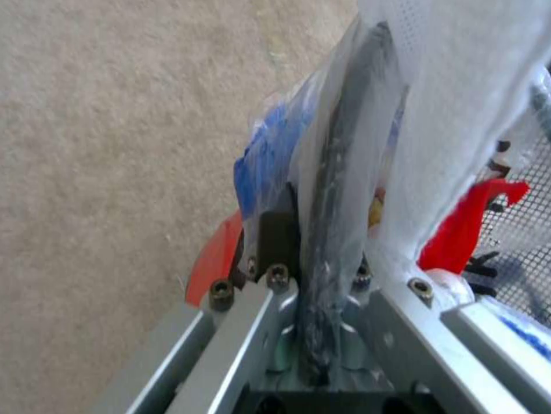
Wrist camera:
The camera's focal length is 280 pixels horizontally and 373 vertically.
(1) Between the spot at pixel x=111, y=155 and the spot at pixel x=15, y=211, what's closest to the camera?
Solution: spot at pixel x=15, y=211
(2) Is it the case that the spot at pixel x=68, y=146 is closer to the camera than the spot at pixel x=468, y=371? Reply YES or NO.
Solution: NO
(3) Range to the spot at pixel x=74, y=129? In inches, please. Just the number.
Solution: 14.5
